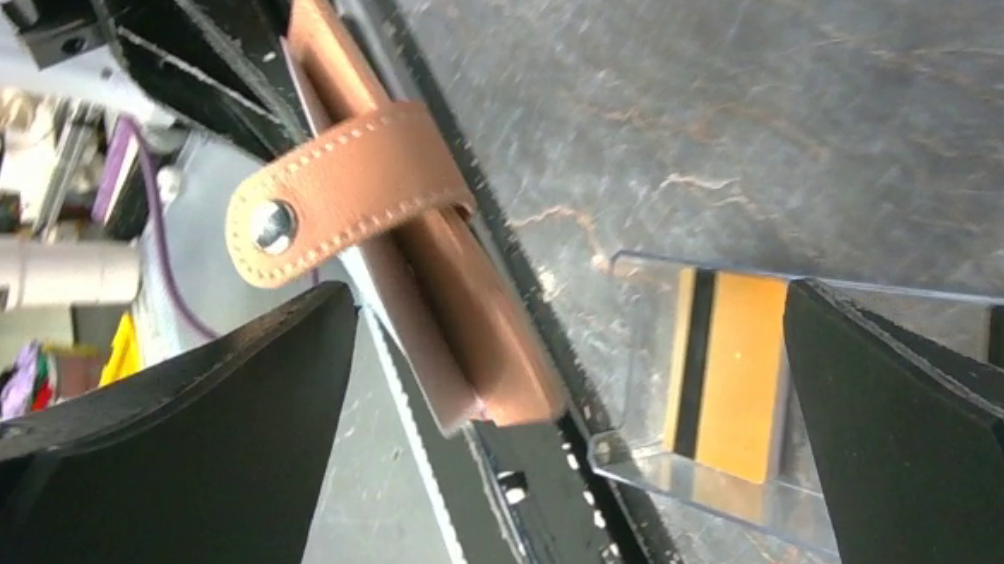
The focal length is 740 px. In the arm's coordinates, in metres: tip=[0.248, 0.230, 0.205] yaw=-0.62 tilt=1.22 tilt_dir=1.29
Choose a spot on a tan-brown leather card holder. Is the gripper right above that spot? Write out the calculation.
Tan-brown leather card holder: pixel (369, 187)
Spot straight below the gripper: (910, 322)
Gap right in the image ≈ -0.009 m
Gap up in the image ≈ 0.017 m
Image right, in the arm's axes = (cos(yaw), sin(yaw)) = (cos(-0.62), sin(-0.62)) = (0.814, -0.581)
Image up, in the arm's axes = (-sin(yaw), cos(yaw)) = (0.581, 0.814)
Move = gap right × image right + gap up × image up = -0.009 × (0.814, -0.581) + 0.017 × (0.581, 0.814) = (0.003, 0.019) m
Goal = tip + move = (0.248, 0.230) + (0.003, 0.019) = (0.251, 0.249) m
Length of the move = √(0.003² + 0.019²) = 0.019 m
Lined up (within 0.02 m)? 0.019 < 0.02, so yes
